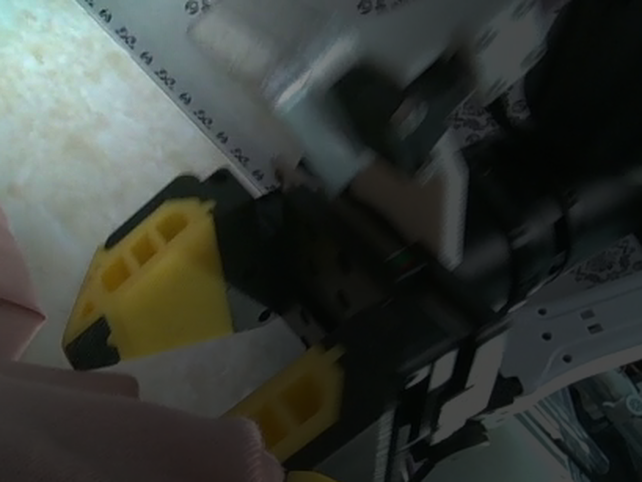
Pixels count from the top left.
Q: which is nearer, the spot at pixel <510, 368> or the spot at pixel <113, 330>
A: That's the spot at pixel <113, 330>.
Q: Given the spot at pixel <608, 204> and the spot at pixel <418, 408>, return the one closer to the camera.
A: That's the spot at pixel <418, 408>.
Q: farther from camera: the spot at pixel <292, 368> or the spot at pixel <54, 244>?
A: The spot at pixel <54, 244>, it's more distant.
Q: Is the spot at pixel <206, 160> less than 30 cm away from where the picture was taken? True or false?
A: false
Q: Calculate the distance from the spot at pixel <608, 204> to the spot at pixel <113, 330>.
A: Looks like 16.6 cm.
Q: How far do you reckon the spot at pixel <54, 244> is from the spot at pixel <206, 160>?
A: Roughly 22.9 cm.
